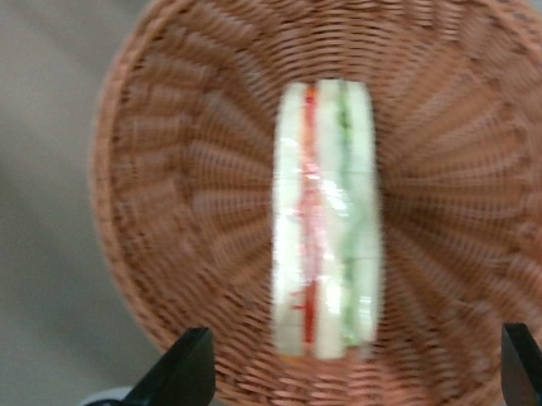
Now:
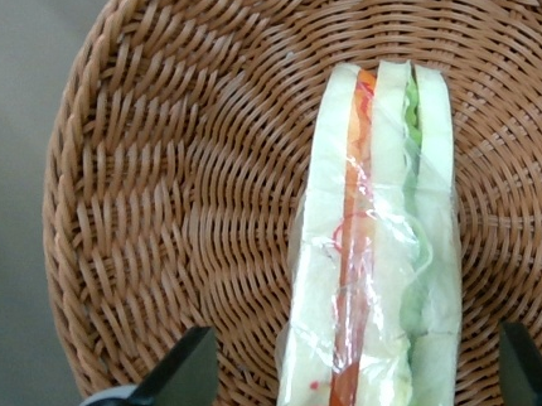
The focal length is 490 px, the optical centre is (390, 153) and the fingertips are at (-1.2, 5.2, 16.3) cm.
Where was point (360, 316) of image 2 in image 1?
[318, 252]
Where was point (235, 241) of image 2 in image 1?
[229, 213]
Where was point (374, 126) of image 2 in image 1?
[317, 130]
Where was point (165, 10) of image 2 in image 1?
[161, 56]
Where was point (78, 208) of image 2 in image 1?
[116, 202]
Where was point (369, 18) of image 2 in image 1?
[311, 41]
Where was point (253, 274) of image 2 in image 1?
[246, 235]
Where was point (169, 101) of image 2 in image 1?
[171, 117]
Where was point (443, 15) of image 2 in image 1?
[362, 38]
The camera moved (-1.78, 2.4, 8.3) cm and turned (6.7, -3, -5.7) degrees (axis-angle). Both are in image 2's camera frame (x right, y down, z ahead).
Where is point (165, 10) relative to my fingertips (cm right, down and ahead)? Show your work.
Same point in image 1: (161, 56)
Lens distortion: small
With the camera's turn undone = (161, 56) rotated by (-6.7, 3, 5.7) degrees = (203, 96)
Disparity in y = 96 − 10 = 86 px
Pixels from centre = 96 − 153 = -57 px
Depth = (focal length × move down − pixels from centre × move ahead) ÷ disparity = (490 × 2.4 − (-57) × 8.3) ÷ 86 = (1176 − (-473.1)) ÷ 86 = 1649.1 ÷ 86 = 19.2 cm
Right of the camera = (x − centre x) × depth ÷ focal length = (165 − 390) × 19.2 ÷ 490 = -8.8 cm
Down from the camera = (y − centre y) × depth ÷ focal length = (10 − 153) × 19.2 ÷ 490 = -5.6 cm
From the fingertips = (right, down, depth) − fingertips = (-8.8, -5.6, 19.2) − (-1.2, 5.2, 16.3) = (-7.6, -10.8, 2.9) cm
Would closing now pinch that exact spot? no
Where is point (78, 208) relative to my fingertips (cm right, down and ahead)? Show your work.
Same point in image 1: (116, 202)
Lens distortion: small
With the camera's turn undone = (116, 202) rotated by (-6.7, 3, 5.7) degrees = (139, 232)
Disparity in x = 139 − 78 = 61 px
Pixels from centre = 139 − 390 = -251 px
Depth = (focal length × move right − pixels from centre × move ahead) ÷ disparity = (490 × (-1.78) − (-251) × 8.3) ÷ 61 = (-872.2 − (-2083.3)) ÷ 61 = 1211.1 ÷ 61 = 19.9 cm
Right of the camera = (x − centre x) × depth ÷ focal length = (78 − 390) × 19.9 ÷ 490 = -12.7 cm
Down from the camera = (y − centre y) × depth ÷ focal length = (208 − 153) × 19.9 ÷ 490 = 2.2 cm
From the fingertips = (right, down, depth) − fingertips = (-12.7, 2.2, 19.9) − (-1.2, 5.2, 16.3) = (-11.5, -3.0, 3.6) cm
Would closing now pinch that exact spot? no
